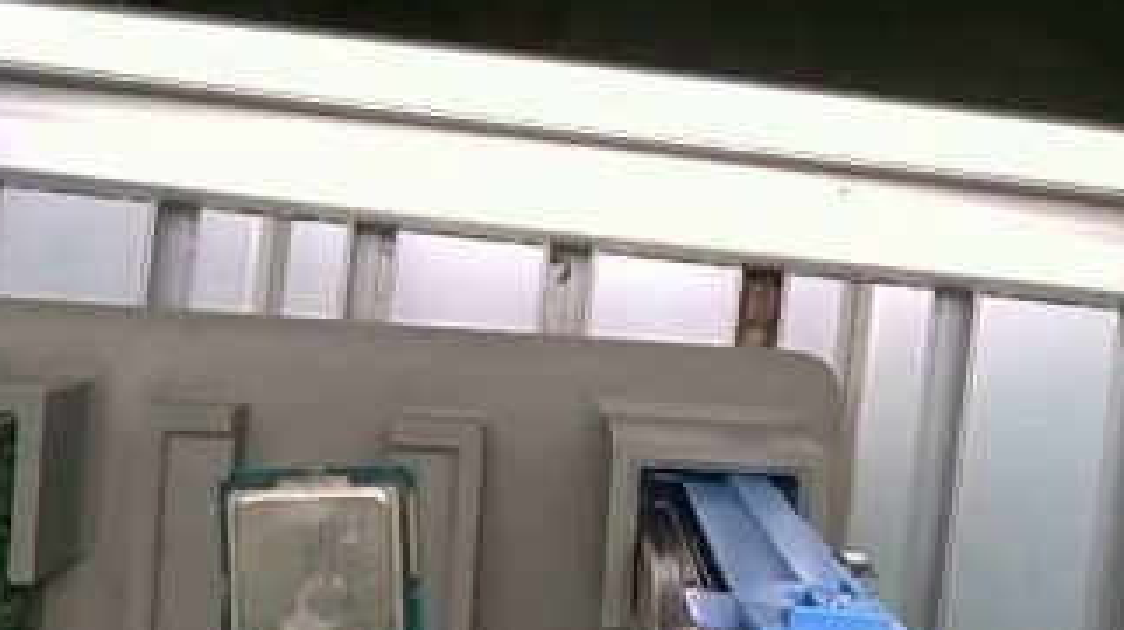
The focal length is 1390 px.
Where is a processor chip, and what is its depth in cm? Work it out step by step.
Location: (316, 540)
Edges: (227, 569), (412, 563)
Span in the image = sqrt((412 - 227)**2 + (569 - 563)**2) = 185 px
Physical span ~ 3.5 cm
Distance from the camera = focal length * physical span / span in the image = 1390 * 3.5 / 185 = 26.3 cm
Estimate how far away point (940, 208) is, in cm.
28.7
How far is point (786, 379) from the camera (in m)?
0.279
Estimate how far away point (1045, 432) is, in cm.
28.8
